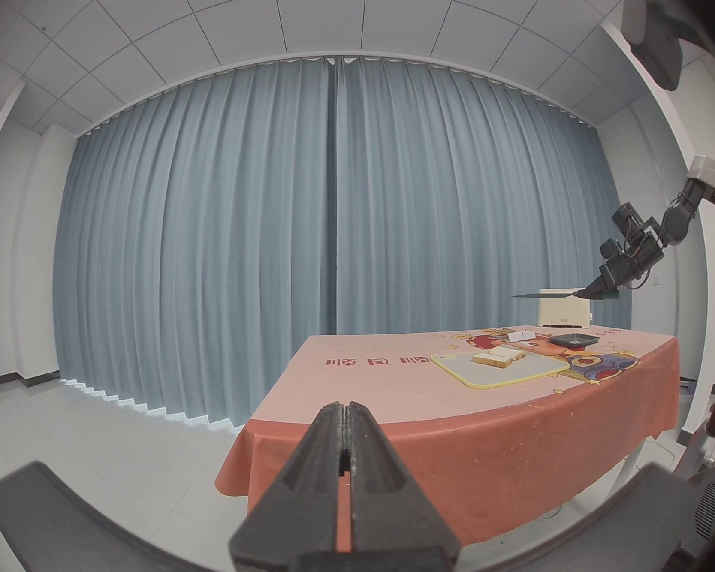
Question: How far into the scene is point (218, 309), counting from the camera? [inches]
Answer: around 49.0 in

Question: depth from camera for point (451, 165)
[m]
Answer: around 1.383 m

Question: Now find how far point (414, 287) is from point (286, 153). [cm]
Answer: around 117.6 cm

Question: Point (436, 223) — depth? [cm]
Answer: around 134.0 cm

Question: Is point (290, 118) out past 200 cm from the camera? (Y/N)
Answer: N

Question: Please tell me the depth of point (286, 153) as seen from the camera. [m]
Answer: around 1.277 m

